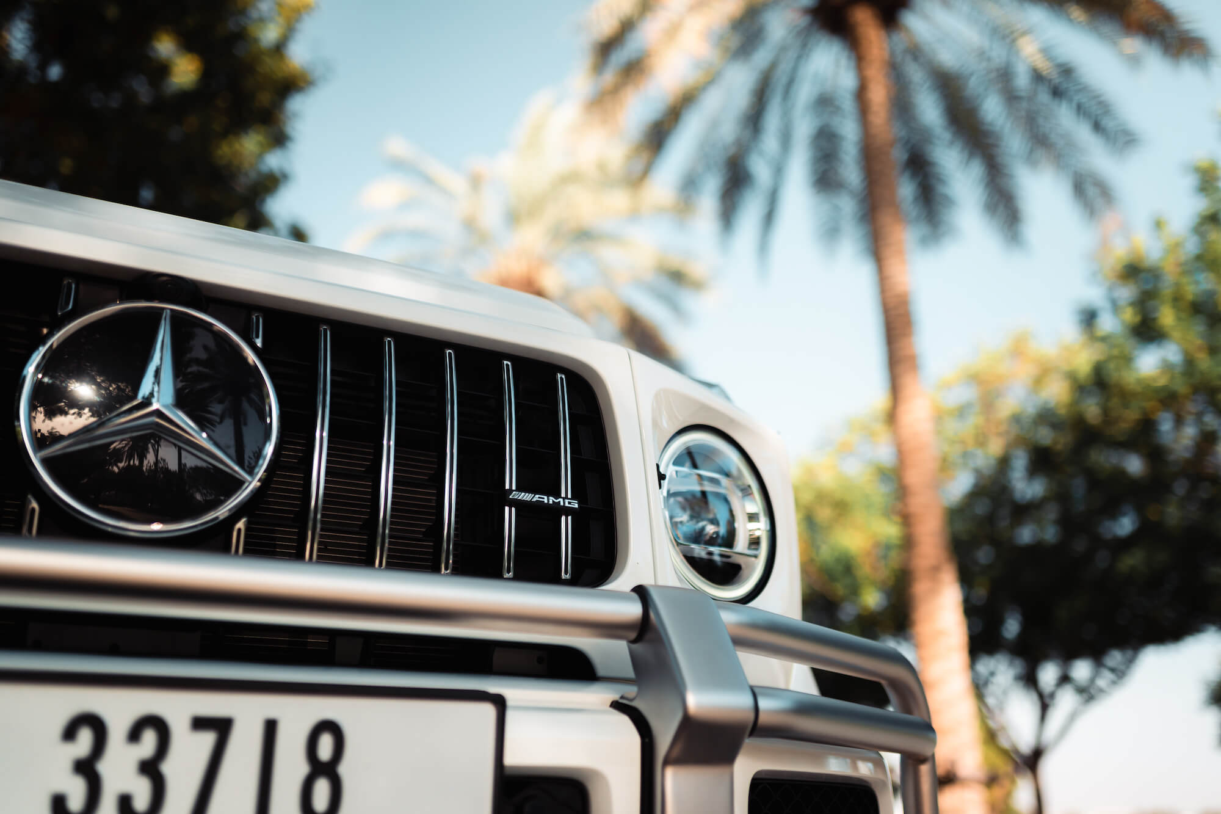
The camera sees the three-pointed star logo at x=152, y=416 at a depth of 44 inches.
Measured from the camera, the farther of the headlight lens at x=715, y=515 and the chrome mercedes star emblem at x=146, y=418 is the headlight lens.
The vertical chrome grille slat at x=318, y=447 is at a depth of 48 inches.
